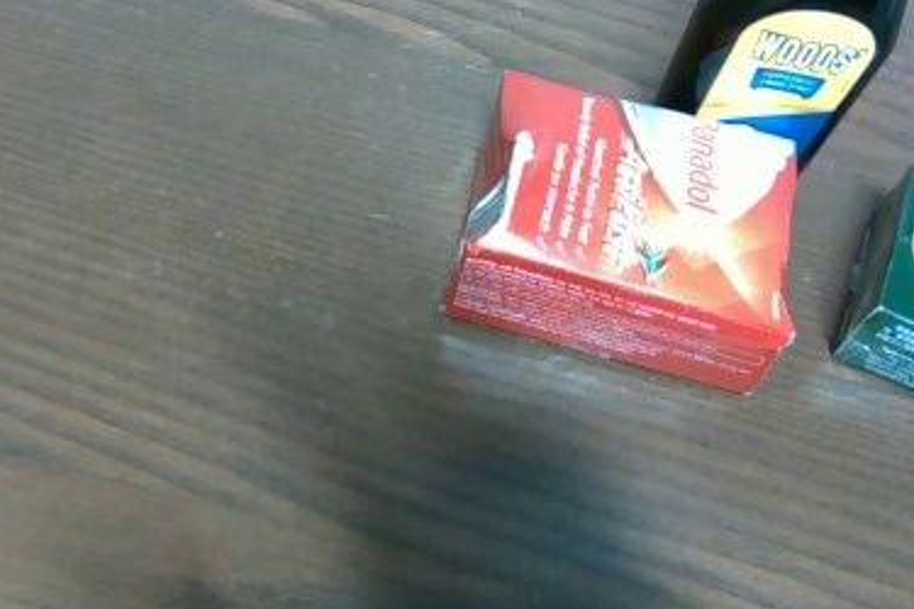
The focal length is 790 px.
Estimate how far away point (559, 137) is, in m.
0.21
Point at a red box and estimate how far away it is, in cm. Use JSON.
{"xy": [625, 239], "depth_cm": 20.0}
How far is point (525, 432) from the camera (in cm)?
20.8
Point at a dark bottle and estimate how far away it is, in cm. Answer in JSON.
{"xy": [793, 32], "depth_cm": 20.1}
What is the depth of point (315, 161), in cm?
24.8
